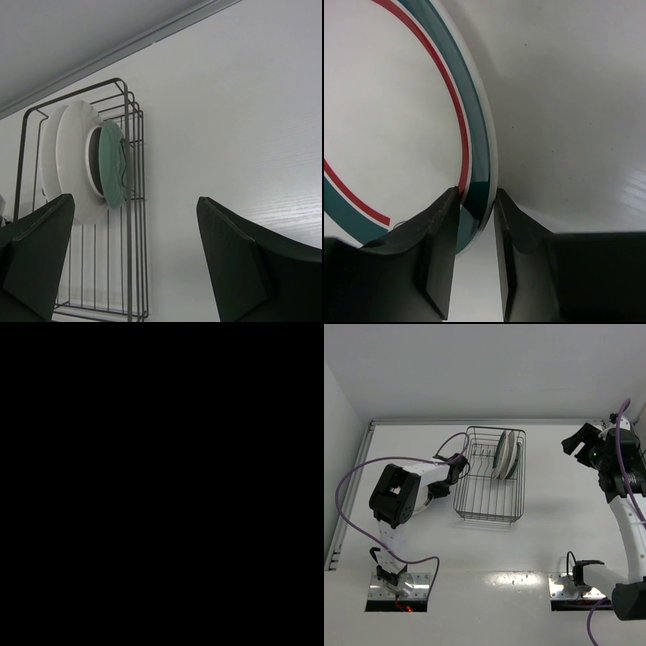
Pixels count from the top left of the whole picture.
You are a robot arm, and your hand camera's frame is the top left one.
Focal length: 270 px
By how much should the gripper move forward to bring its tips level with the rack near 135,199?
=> 18.5 centimeters
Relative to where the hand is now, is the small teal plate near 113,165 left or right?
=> left
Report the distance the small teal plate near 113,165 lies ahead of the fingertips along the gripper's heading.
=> 17.9 centimeters
